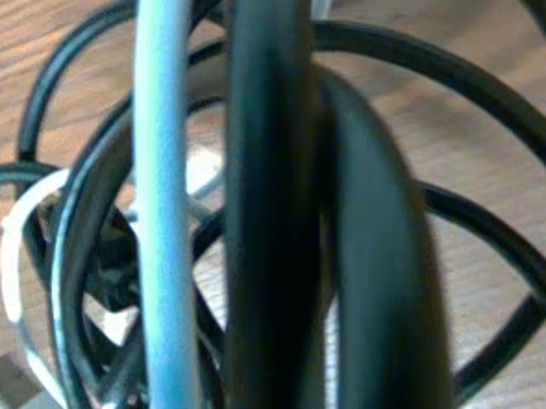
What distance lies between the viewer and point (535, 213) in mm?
231

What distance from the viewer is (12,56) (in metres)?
0.25

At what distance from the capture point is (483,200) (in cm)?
23.2

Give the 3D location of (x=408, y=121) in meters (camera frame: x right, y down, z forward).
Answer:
(0.050, -0.031, 0.234)

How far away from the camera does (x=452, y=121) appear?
9.14 inches

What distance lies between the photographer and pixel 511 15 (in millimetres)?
226

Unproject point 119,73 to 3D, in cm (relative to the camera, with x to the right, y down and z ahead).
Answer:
(-6.5, -5.5, 24.8)

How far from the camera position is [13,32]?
0.25 metres

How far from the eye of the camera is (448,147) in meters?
0.23

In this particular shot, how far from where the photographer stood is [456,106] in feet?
0.76

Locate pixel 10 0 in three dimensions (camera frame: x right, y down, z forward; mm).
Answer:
(-114, -89, 252)

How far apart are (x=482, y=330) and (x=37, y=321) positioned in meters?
0.19

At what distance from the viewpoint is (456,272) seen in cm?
23.7
